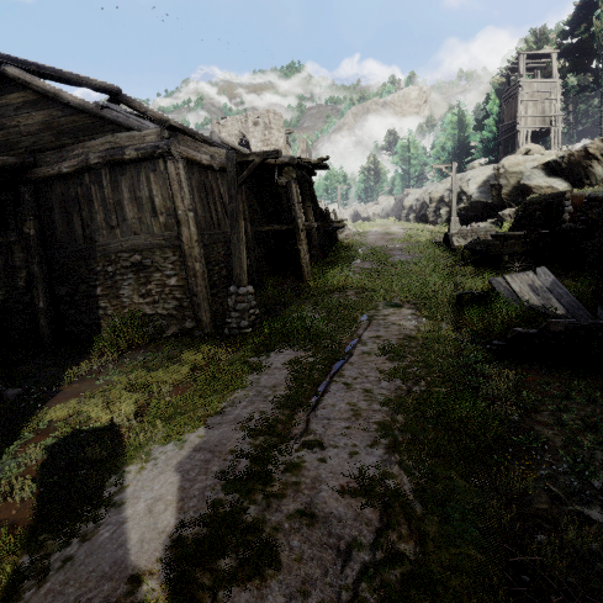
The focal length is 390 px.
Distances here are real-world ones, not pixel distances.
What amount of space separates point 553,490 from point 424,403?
205 cm

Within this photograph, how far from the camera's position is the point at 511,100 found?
32637mm

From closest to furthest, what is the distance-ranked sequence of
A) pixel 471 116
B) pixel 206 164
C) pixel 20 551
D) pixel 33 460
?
pixel 20 551 < pixel 33 460 < pixel 206 164 < pixel 471 116

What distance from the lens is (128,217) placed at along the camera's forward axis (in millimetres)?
11082

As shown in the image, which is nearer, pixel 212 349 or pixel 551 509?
pixel 551 509

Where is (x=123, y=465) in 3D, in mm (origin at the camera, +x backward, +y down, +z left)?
(-5702, 2275, 2485)

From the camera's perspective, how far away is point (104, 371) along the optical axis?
909 cm

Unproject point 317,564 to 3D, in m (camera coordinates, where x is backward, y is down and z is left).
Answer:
(-3.92, 2.48, -0.15)

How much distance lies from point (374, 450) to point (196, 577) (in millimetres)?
2545

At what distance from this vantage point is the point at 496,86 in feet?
133

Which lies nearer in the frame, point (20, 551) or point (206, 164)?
point (20, 551)

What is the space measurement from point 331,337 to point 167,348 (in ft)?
13.0

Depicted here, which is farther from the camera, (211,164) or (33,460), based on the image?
(211,164)

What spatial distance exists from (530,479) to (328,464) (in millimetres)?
2430

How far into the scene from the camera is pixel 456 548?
4.08 m

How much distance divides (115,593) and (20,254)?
11.4 m

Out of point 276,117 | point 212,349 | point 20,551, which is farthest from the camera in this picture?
point 276,117

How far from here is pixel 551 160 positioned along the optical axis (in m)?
24.1

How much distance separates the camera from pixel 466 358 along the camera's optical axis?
8.06 m

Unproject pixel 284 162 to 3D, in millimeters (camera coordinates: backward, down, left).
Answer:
(-14922, -5407, 673)

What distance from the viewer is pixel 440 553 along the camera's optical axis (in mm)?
4016

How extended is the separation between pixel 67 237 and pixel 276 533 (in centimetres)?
1079

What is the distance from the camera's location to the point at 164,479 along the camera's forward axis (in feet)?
17.1
